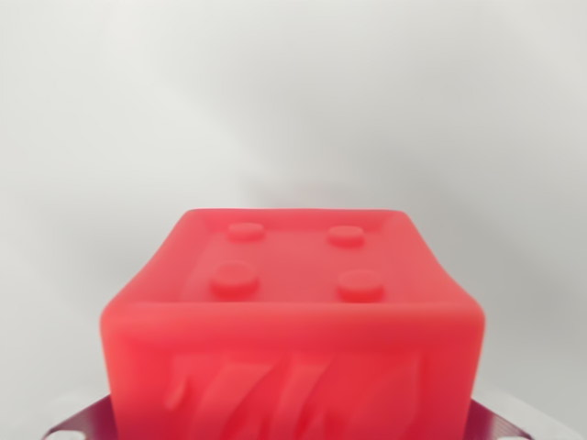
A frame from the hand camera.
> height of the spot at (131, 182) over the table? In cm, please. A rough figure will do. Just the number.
0
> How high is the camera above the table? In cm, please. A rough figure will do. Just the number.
17
